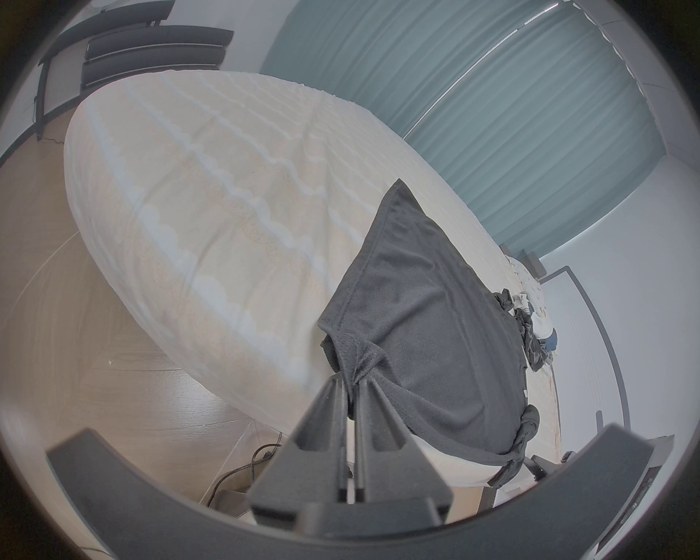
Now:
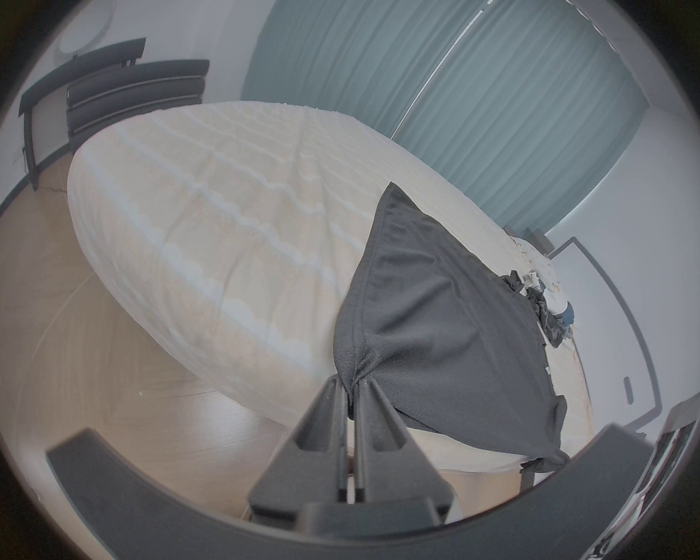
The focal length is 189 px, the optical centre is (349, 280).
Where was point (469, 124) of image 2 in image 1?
[483, 139]
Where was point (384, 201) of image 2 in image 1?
[389, 197]
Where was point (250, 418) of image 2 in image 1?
[217, 403]
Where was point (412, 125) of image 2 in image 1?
[426, 129]
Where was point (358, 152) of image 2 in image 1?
[369, 145]
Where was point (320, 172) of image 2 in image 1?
[327, 156]
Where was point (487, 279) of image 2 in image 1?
[480, 294]
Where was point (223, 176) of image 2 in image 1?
[222, 142]
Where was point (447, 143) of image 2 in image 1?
[458, 153]
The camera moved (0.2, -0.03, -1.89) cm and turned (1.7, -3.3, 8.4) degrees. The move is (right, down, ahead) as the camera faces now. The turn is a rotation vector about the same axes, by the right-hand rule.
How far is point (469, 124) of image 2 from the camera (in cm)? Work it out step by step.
Match in image 1: (483, 139)
Lens distortion: too large to triangulate
Depth by eye ≈ 104.8 cm
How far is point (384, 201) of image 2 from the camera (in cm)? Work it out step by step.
Match in image 1: (389, 197)
Lens distortion: small
Corrected for the turn = (389, 197) rotated by (-1.7, 3.3, -8.4) degrees = (388, 197)
Disparity in x = 388 − 384 = 4 px, too small to triangulate
Depth by eye ≈ 32.4 cm
